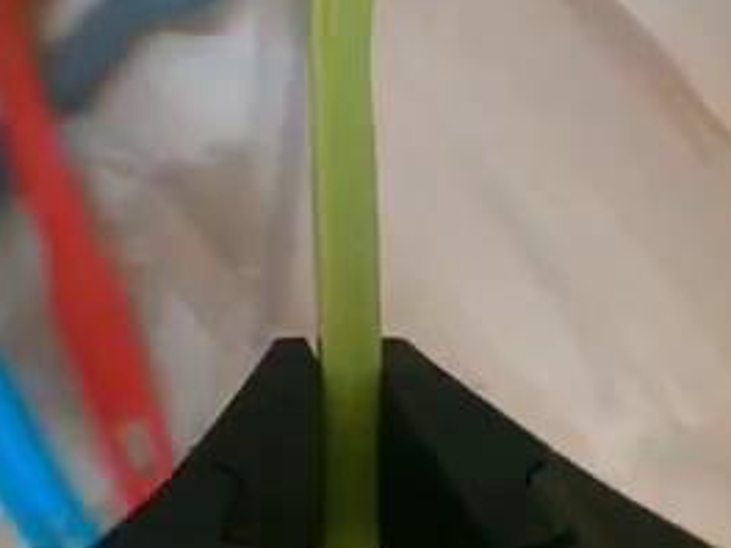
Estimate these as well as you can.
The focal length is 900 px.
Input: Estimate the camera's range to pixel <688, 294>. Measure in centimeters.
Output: Around 28.2 cm.
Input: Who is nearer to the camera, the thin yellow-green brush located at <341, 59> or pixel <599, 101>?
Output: The thin yellow-green brush located at <341, 59>.
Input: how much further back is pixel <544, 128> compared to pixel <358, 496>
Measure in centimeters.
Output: Around 17.7 cm.
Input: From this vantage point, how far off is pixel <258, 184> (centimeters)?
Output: Around 26.1 cm.
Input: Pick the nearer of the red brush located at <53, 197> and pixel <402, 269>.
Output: The red brush located at <53, 197>.
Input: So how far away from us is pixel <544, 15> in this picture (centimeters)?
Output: Around 26.8 cm.
